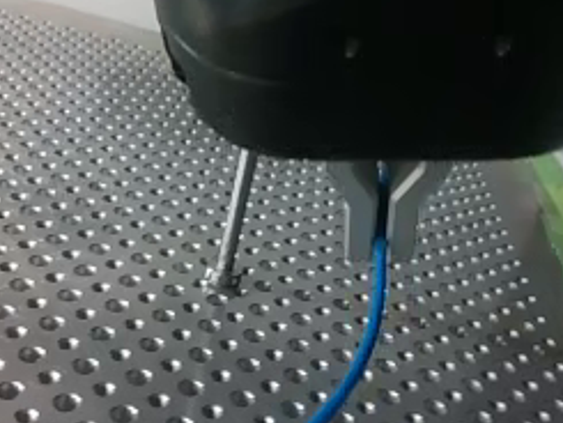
does the camera sit more than 11 inches from the surface at 198,198
(yes/no) -> Yes.
How far off is the surface at 240,210 from the surface at 14,334? Use inches. Just the number. -> 4.2
What's the length of the vector from the surface at 104,5 to the surface at 474,277? Use inches. Just the number. -> 35.3
From this vantage point, how far off is the surface at 104,191? Use inches. Just the number. -> 15.3
how far away is the surface at 104,191 from the surface at 198,198
Use inches. Just the number. -> 2.0
